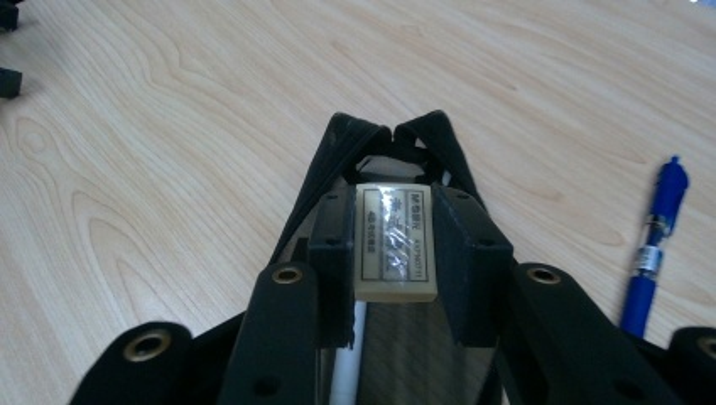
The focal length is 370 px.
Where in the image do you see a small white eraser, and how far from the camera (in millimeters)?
(394,245), 98 millimeters

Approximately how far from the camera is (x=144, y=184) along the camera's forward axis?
250mm

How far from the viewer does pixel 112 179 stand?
0.831 feet

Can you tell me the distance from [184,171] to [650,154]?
1.040 feet

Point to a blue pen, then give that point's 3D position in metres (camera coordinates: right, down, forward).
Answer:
(656, 245), at (0.169, 0.025, 0.206)

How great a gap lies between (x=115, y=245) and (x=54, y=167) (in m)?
0.09

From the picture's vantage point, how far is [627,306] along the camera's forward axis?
19.2cm

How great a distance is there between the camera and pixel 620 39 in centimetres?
29.8

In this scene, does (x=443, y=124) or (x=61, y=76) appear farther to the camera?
(x=61, y=76)

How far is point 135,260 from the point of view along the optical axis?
223 mm

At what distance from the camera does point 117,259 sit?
0.23m

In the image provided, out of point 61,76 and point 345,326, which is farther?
point 61,76

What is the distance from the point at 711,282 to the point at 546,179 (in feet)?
0.33

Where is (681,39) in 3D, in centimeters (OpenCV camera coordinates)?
(26.1, -13.1, 29.5)

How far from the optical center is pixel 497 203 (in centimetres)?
23.2

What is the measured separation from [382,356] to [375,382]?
0.01 meters

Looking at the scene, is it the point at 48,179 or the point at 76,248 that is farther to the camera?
the point at 48,179

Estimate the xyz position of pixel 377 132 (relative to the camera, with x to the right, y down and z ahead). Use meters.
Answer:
(0.010, -0.035, 0.183)

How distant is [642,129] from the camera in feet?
0.83
